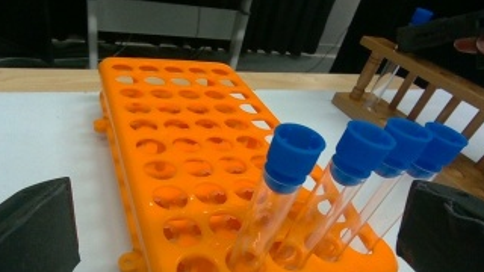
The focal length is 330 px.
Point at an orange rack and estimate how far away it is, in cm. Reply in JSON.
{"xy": [186, 123], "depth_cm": 22.9}
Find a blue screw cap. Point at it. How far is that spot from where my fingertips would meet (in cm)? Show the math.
Where the fingertips would meet: pixel (233, 200), depth: about 11.4 cm
Blue screw cap: pixel (412, 136), depth: about 11.9 cm
Ahead = object depth - fingertip depth = 11.9 - 11.4 = 0.5 cm
Right of the fingertips: about 6.5 cm
Down from the fingertips: about -2.3 cm
Distance = sqrt(ahead^2 + right^2 + down^2) = sqrt(0.5^2 + 6.5^2 + (-2.3)^2) = 6.9 cm
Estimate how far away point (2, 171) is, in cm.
22.7
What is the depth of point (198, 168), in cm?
19.7
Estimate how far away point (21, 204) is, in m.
0.07
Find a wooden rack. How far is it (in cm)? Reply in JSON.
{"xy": [466, 174], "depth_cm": 31.9}
